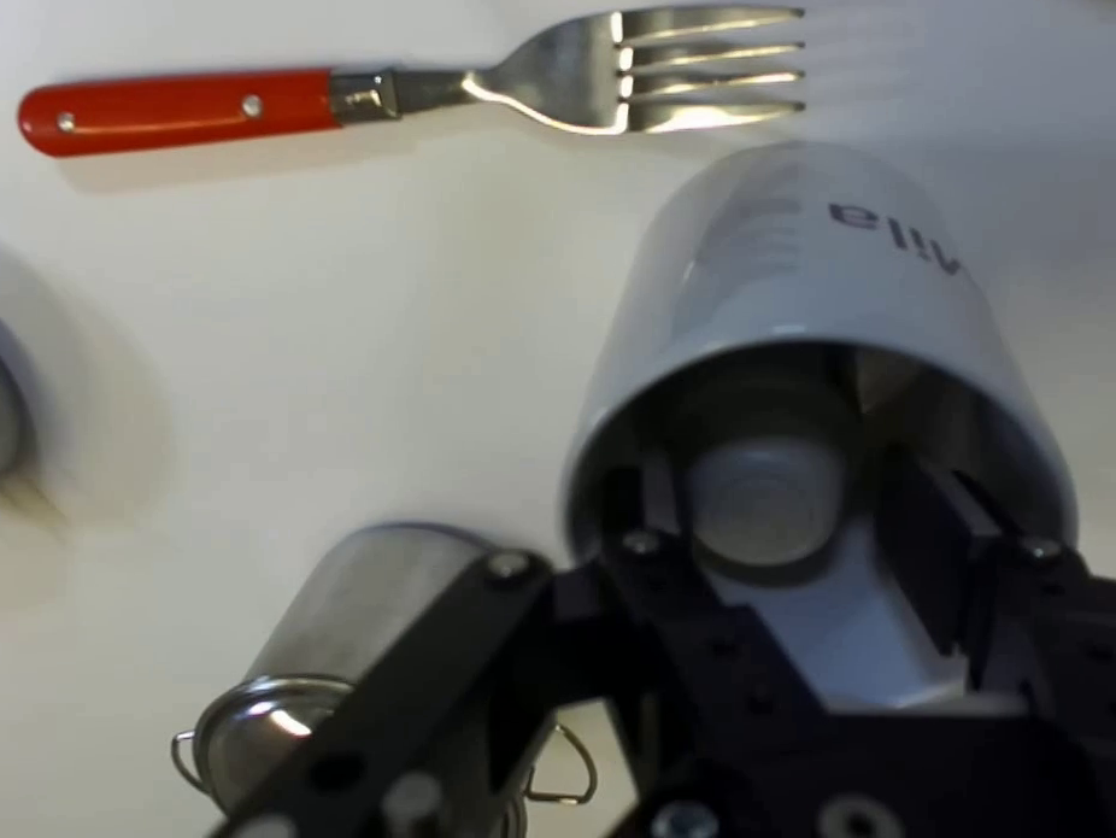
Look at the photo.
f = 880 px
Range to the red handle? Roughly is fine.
21 cm.

